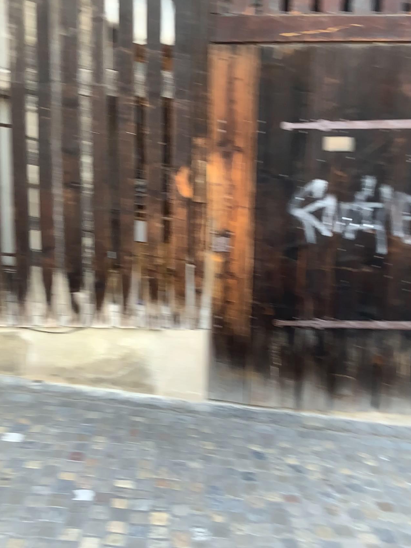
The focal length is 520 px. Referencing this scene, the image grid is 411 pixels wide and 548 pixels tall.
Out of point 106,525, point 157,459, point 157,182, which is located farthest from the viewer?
point 157,182

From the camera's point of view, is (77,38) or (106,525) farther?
(77,38)

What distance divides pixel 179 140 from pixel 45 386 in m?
2.01

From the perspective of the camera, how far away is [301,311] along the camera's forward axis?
12.2 ft

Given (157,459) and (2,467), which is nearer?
(2,467)

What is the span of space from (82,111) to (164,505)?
255 centimetres

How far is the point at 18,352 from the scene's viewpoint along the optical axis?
3.83 m

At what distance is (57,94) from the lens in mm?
3545

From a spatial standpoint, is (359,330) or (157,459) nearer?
(157,459)

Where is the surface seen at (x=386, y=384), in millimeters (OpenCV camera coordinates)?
(1317, 802, 3790)

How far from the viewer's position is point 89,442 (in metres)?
3.12

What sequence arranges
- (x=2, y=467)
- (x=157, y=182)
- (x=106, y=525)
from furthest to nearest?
(x=157, y=182), (x=2, y=467), (x=106, y=525)

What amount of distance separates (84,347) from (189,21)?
2.40 metres

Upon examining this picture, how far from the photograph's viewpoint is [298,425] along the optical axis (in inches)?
145

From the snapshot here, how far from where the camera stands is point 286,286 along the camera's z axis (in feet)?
12.1

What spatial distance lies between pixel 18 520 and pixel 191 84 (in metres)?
2.76

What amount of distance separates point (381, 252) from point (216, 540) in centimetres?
218

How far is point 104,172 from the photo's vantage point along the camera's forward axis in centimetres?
361

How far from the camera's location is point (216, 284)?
3.72 meters

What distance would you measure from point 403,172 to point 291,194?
2.52 feet

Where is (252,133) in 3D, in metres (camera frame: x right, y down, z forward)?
(0.32, -0.96, 3.52)

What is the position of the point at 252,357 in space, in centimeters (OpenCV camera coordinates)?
(34, 61, 379)

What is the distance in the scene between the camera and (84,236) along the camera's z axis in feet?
12.1
